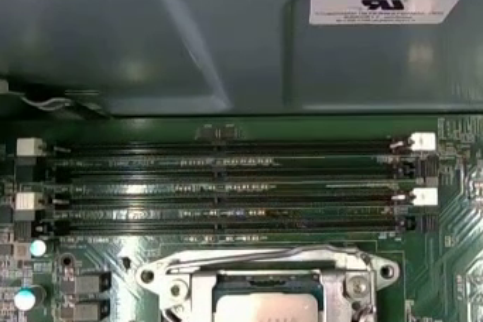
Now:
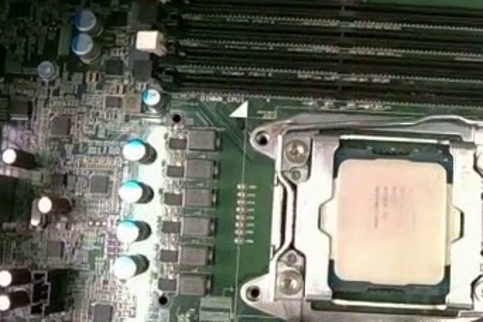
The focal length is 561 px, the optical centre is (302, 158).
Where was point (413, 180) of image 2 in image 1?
[286, 310]
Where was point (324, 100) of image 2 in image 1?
[204, 235]
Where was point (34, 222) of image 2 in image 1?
out of view
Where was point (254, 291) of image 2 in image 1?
out of view
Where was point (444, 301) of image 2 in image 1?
out of view
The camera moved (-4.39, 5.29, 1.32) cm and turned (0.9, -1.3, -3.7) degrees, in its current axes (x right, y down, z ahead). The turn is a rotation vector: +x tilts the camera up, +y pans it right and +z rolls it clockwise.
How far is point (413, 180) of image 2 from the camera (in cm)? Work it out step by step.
Match in image 1: (286, 310)
Lens distortion: small
With the camera's turn undone = (286, 310) rotated by (-0.9, 1.3, 3.7) degrees = (289, 318)
Parallax in y = 318 − 180 = 138 px
Pixels from centre = 318 − 158 = 160 px
Depth = (focal length × move down − pixels from centre × move ahead) / parallax = (561 × 5.29 − 160 × 1.32) / 138 = (2967.69 − 211.2) / 138 = 2756.49 / 138 = 20.0 cm
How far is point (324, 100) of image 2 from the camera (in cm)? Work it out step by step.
Match in image 1: (204, 235)
Lens distortion: small
With the camera's turn undone = (204, 235) rotated by (-0.9, 1.3, 3.7) degrees = (212, 238)
Parallax in y = 238 − 100 = 138 px
Pixels from centre = 238 − 158 = 80 px
Depth = (focal length × move down − pixels from centre × move ahead) / parallax = (561 × 5.29 − 80 × 1.32) / 138 = (2967.69 − 105.6) / 138 = 2862.09 / 138 = 20.7 cm
